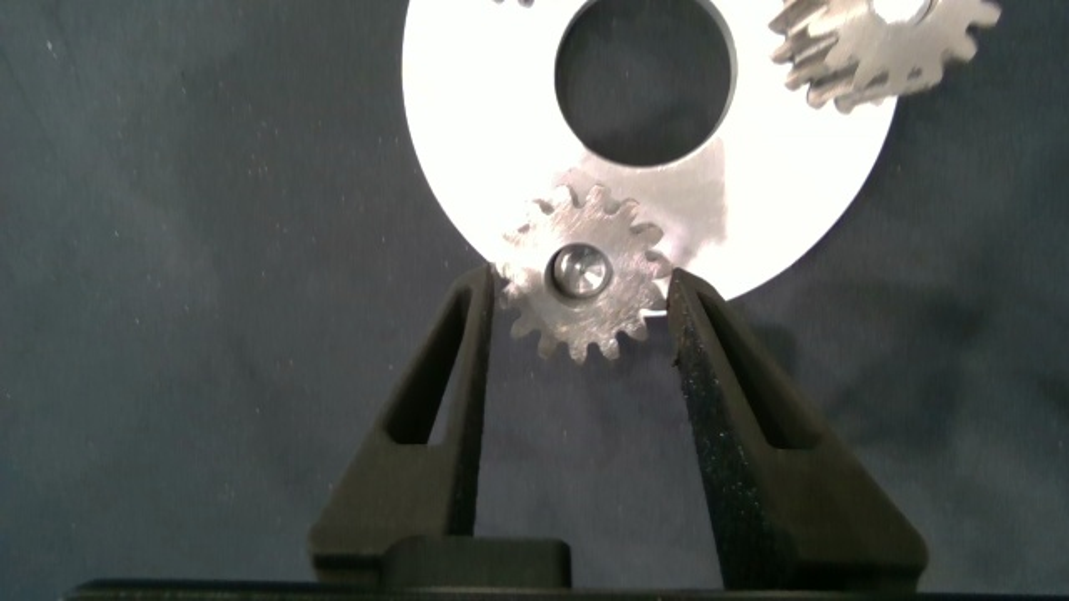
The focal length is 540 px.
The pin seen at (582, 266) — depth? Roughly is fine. Roughly 0.13 m.
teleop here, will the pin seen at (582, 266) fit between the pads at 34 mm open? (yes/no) Yes.
